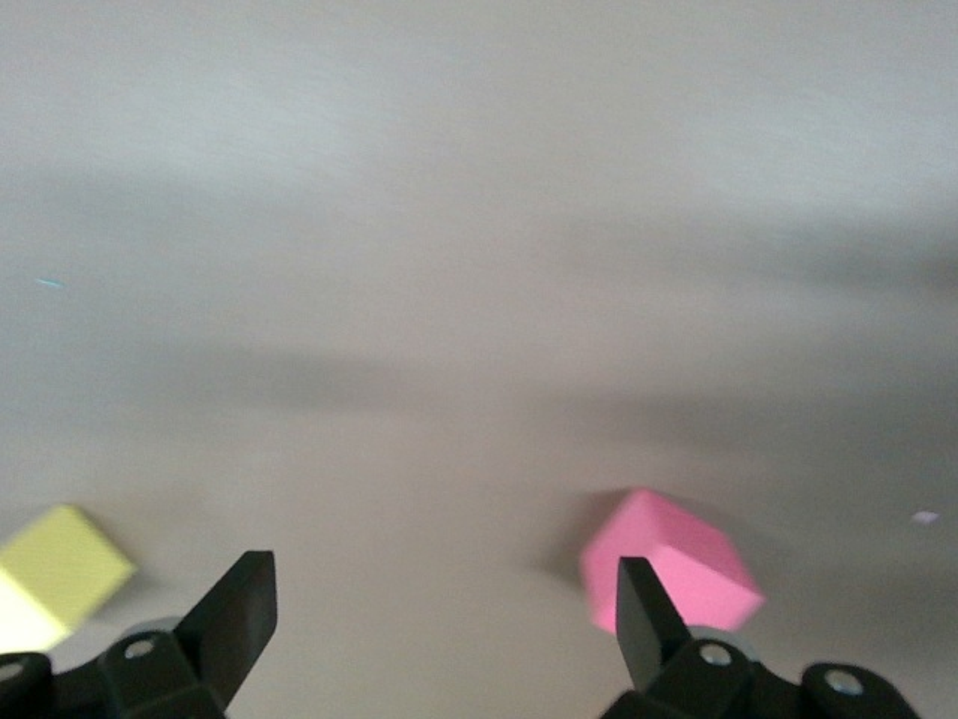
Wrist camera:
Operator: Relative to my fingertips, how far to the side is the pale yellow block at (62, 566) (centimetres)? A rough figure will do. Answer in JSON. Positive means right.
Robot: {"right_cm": -24}
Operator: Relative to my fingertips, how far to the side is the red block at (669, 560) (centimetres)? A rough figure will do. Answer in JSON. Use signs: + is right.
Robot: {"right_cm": 10}
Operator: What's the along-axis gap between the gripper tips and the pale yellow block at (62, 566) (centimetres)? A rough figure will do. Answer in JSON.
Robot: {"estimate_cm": 18}
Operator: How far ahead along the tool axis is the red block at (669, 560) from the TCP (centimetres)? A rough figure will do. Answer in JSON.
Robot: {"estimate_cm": 12}
